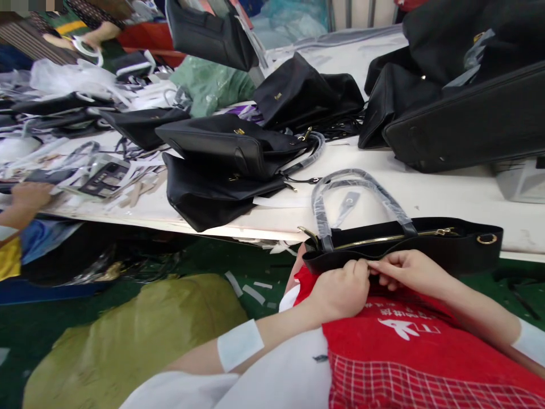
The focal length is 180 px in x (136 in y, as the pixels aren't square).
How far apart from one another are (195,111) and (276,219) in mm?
835

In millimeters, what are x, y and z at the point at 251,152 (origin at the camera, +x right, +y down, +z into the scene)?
(-42, -158, 433)

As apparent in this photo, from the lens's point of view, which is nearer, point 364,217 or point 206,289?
point 364,217

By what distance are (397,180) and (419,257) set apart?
265 millimetres

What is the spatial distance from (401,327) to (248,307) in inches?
42.11

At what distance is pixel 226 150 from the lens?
46.1 centimetres

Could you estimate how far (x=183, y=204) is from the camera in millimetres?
400

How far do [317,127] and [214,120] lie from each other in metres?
0.33

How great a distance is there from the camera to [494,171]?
0.31 metres

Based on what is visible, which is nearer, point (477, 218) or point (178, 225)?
point (477, 218)

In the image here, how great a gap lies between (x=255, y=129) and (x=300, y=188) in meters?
0.34

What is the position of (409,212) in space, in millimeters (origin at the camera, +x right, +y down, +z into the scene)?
(305, 23, 339)

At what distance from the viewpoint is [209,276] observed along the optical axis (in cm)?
111.4

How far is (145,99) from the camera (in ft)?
3.97

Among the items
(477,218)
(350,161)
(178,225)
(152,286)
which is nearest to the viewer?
(477,218)

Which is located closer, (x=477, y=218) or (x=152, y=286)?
(x=477, y=218)

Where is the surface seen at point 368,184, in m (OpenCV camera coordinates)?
(0.228, -0.065, 0.383)

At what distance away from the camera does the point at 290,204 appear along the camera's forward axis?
0.47 meters

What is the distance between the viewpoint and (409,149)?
331 mm

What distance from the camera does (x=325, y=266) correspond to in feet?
1.01

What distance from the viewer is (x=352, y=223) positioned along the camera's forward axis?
36.5 cm

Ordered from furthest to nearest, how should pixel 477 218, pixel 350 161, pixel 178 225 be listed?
pixel 178 225
pixel 350 161
pixel 477 218

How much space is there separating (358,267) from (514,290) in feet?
3.81
